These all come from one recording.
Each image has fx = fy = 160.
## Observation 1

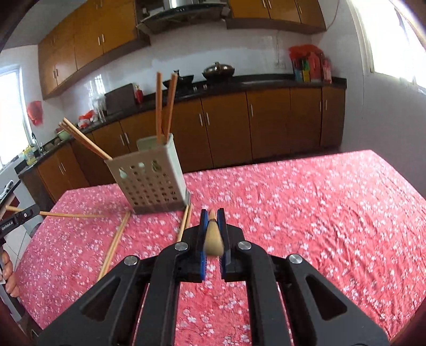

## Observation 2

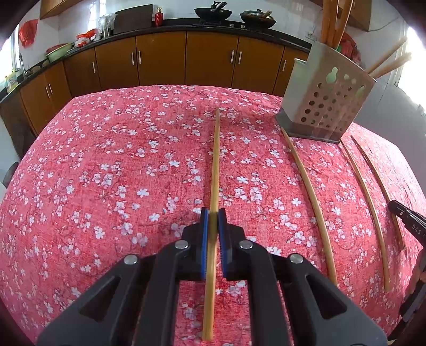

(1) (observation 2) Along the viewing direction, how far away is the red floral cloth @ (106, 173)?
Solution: Its depth is about 14.4 centimetres.
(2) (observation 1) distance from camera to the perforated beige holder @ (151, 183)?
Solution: Its depth is about 29.1 centimetres.
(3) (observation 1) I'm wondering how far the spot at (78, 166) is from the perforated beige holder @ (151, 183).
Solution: The distance is about 183.2 centimetres.
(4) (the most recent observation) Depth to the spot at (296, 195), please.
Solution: Roughly 15.1 centimetres.
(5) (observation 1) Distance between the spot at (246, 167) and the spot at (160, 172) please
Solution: 23.1 centimetres
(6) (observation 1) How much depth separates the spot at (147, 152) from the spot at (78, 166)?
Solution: By about 117.7 centimetres.
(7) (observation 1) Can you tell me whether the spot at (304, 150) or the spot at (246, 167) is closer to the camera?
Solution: Pretty sure it's the spot at (246, 167).
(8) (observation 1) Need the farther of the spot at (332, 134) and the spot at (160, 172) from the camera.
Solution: The spot at (332, 134), it's more distant.
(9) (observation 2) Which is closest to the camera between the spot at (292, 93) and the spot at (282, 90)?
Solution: The spot at (292, 93), by the look of it.
